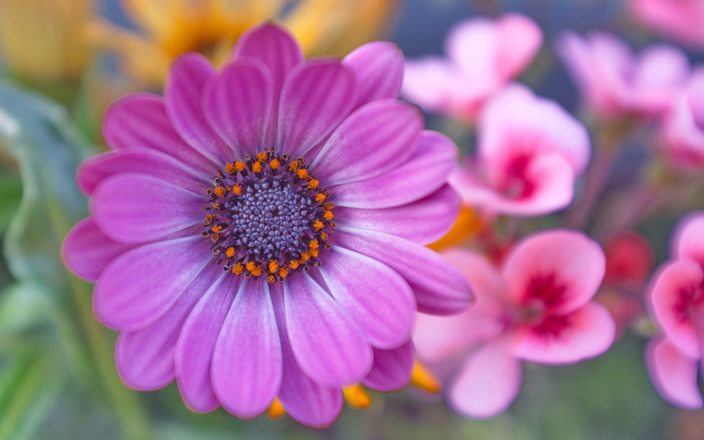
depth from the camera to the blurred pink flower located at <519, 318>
5.0 in
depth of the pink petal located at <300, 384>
4.1 in
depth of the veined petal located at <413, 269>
4.1 in
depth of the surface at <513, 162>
5.1 in
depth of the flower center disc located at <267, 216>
4.6 in
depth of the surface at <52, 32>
6.2 in
